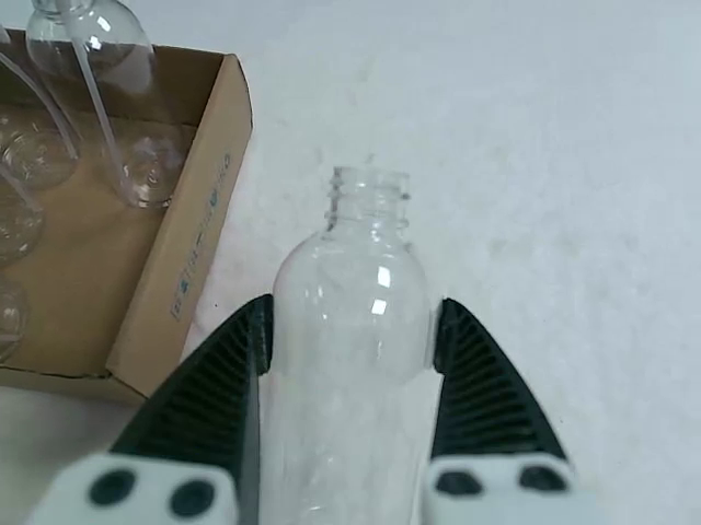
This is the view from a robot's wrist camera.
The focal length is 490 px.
the point at (548,42) or the point at (138,287) farther away = the point at (548,42)
spatial distance the point at (138,287) to the point at (38,164) = 0.15 m
the point at (38,164) depth = 0.27 m
3D dist the point at (609,446) to the point at (549,68) = 0.24 m
the point at (640,475) depth estimate = 0.21 m
the point at (609,446) observed depth = 0.21 m
